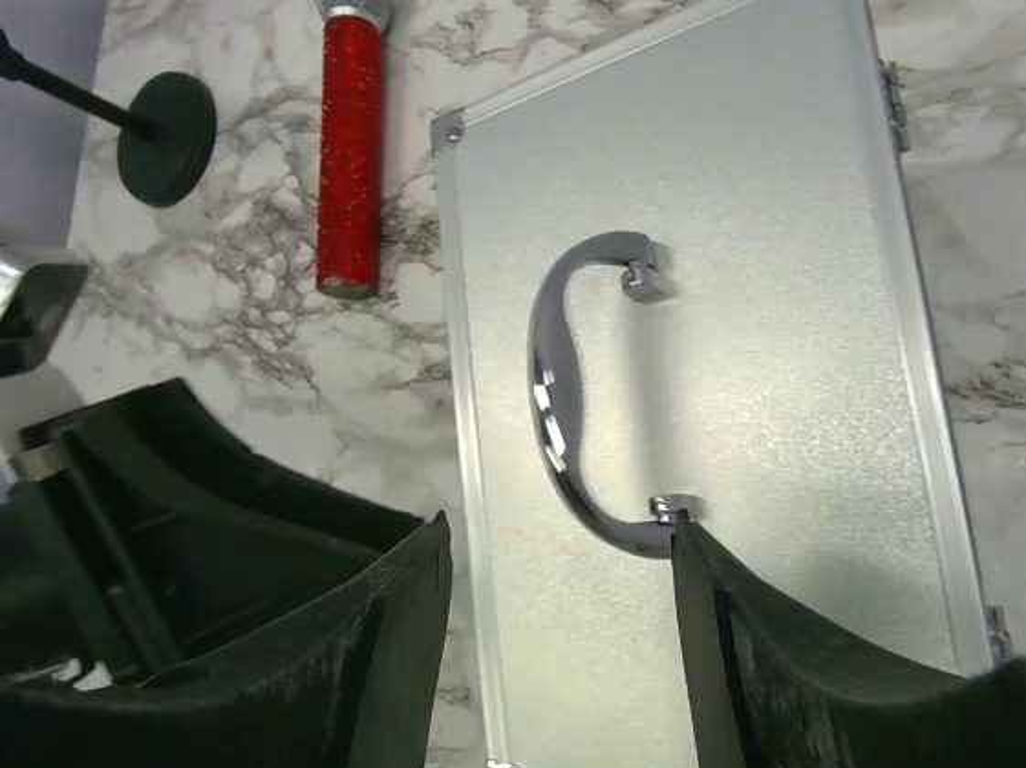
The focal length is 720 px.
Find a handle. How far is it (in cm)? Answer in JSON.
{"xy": [348, 211], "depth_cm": 46.8}
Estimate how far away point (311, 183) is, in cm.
53.3
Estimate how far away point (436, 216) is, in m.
0.476
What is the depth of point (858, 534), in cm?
19.5
